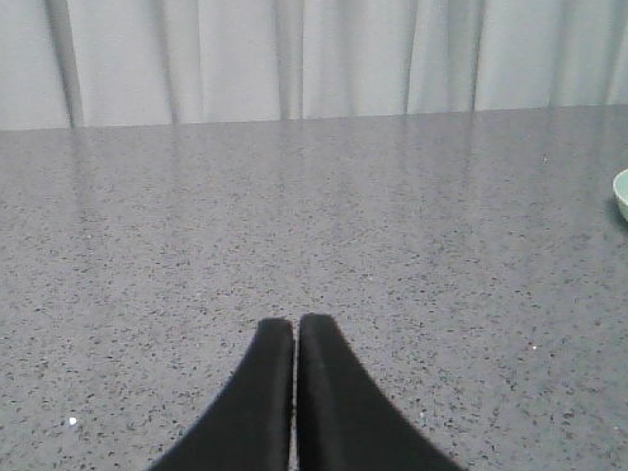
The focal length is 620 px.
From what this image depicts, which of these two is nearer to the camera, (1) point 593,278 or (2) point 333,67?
(1) point 593,278

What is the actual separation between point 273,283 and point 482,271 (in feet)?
0.430

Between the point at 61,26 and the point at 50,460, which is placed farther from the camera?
the point at 61,26

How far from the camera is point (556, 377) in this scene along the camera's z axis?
0.304m

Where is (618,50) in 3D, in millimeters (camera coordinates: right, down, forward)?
(375, -229, 784)

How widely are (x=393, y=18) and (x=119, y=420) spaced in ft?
1.915

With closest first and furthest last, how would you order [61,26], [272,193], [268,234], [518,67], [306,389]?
[306,389], [268,234], [272,193], [61,26], [518,67]

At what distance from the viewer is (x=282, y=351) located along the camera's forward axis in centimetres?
10.2

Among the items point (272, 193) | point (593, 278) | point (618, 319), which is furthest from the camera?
point (272, 193)

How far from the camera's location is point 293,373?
0.344 ft

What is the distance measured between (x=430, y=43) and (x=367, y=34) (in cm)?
7.5

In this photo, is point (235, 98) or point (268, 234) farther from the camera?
point (235, 98)

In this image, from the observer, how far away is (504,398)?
0.290m

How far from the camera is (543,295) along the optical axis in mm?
372

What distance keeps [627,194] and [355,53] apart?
35.6 centimetres

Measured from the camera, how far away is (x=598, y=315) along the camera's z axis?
35.3 centimetres

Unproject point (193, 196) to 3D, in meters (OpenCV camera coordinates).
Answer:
(-0.101, -0.033, 0.520)

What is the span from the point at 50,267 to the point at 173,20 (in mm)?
398

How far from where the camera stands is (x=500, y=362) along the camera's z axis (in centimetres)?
31.4

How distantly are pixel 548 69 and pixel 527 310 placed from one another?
511 millimetres

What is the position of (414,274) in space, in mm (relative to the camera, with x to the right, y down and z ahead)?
(62, 24, 395)

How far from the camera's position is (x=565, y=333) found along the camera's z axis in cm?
33.7

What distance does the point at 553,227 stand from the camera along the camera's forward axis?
1.506ft
